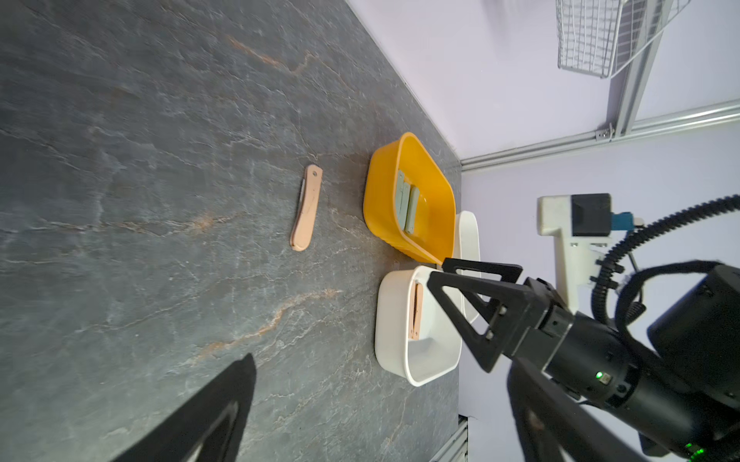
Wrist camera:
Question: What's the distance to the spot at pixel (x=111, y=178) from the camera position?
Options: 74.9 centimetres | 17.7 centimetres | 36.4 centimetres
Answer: 17.7 centimetres

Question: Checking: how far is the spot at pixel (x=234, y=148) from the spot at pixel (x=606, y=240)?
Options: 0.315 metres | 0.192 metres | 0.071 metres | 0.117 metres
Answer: 0.315 metres

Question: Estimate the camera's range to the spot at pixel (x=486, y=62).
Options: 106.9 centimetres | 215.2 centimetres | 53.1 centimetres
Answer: 53.1 centimetres

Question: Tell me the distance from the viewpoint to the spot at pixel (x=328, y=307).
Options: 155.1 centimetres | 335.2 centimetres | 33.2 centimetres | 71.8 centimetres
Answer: 33.2 centimetres

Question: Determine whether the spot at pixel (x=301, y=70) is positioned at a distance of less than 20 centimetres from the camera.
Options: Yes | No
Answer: No

